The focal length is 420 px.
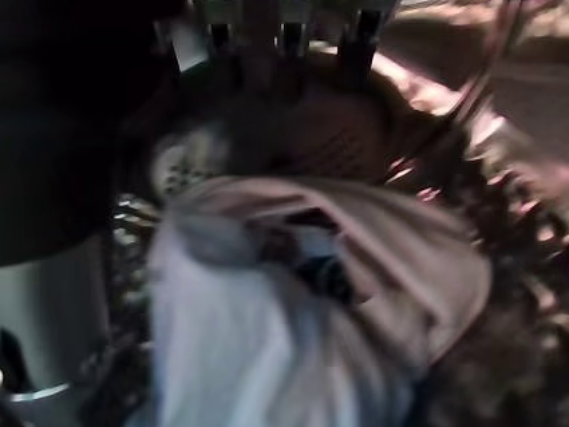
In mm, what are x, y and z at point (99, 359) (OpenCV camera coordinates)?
(-43, 34, 96)

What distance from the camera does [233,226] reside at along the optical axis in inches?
9.43

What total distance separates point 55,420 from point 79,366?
0.016 m

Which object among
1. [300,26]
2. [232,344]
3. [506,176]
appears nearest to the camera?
[300,26]

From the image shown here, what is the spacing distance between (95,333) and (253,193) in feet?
0.633

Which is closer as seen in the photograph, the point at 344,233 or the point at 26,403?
the point at 26,403

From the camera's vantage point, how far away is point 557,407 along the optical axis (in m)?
0.210

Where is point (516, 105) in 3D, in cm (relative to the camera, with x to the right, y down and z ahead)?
(16.5, -7.9, 32.2)

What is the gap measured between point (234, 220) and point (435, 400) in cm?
14.4

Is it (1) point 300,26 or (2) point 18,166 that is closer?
(2) point 18,166

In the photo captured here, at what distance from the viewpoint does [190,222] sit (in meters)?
0.221

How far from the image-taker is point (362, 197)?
0.902 feet

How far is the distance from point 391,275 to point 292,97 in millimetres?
128

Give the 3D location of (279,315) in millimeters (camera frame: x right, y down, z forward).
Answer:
(-3, 47, 199)

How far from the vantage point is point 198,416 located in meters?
0.179

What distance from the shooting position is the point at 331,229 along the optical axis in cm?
28.7

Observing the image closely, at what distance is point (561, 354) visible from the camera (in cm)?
22.6

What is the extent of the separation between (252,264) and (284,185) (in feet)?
0.274

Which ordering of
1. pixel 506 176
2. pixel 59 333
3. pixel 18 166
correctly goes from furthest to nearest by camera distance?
1. pixel 506 176
2. pixel 59 333
3. pixel 18 166

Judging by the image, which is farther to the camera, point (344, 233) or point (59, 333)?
point (344, 233)

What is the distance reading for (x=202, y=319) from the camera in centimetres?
18.3

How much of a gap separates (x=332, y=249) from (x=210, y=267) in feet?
0.411

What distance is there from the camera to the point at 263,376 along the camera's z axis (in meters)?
0.190
